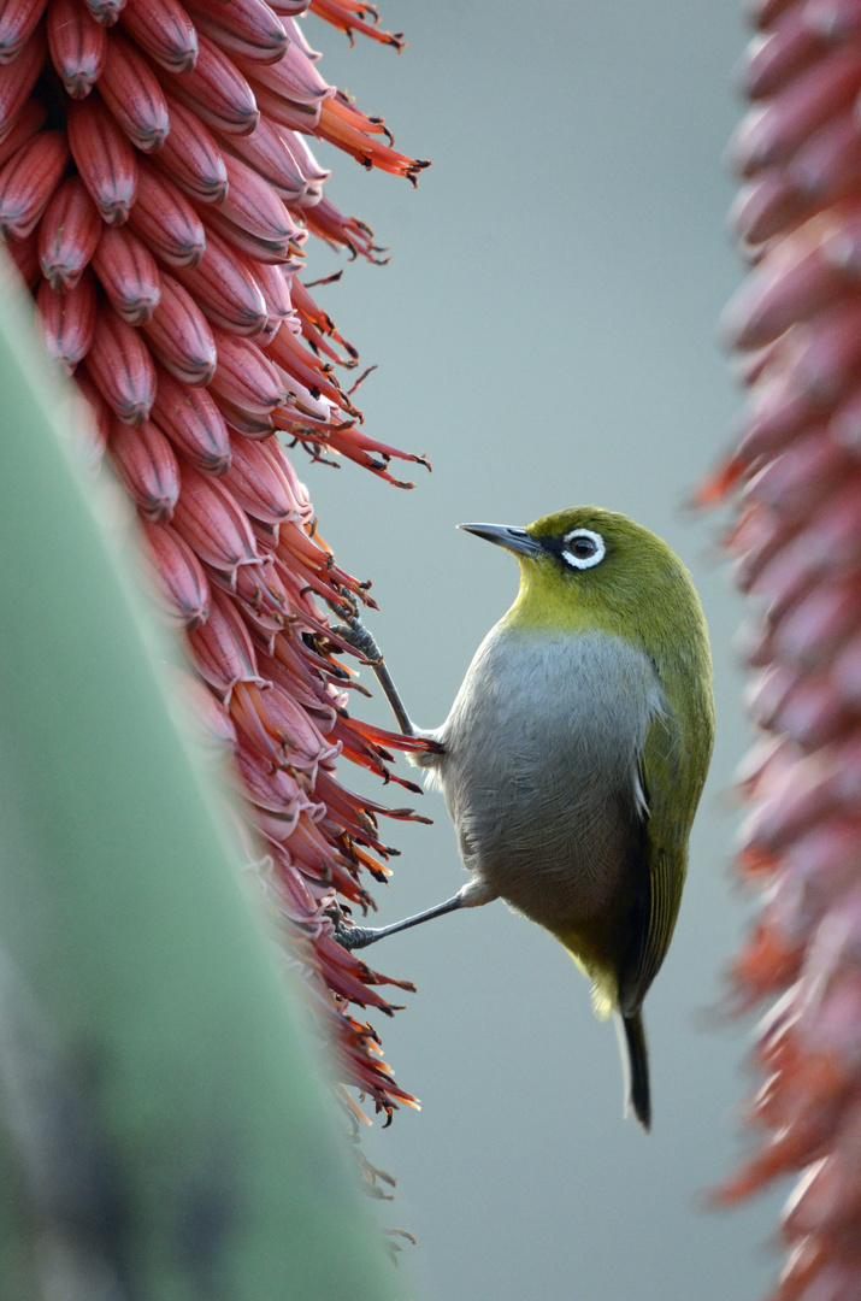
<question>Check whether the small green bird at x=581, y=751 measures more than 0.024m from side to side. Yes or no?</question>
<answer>Yes.</answer>
